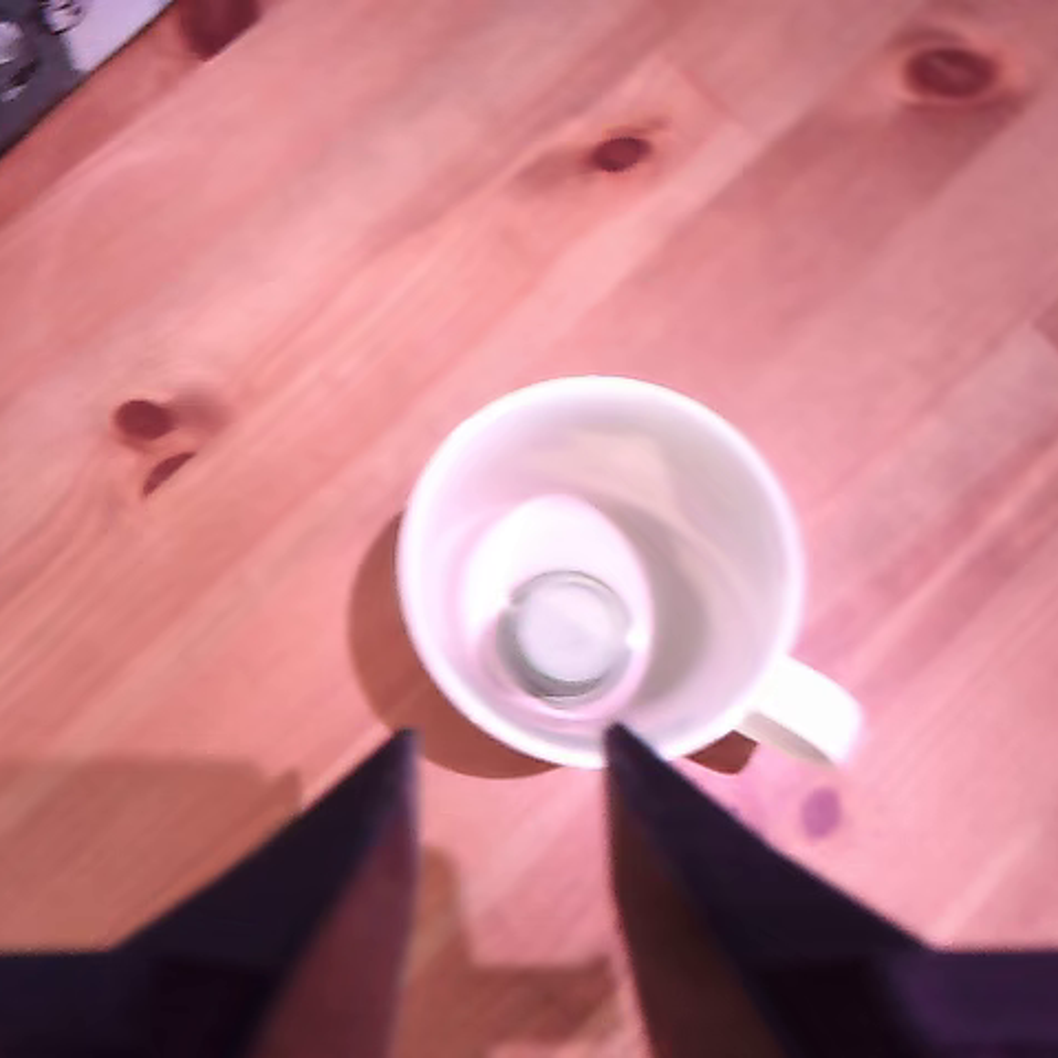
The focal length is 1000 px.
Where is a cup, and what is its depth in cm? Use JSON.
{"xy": [624, 446], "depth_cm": 23.1}
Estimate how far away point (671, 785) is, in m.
0.110
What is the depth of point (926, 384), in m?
0.294
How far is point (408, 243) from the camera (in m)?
0.302
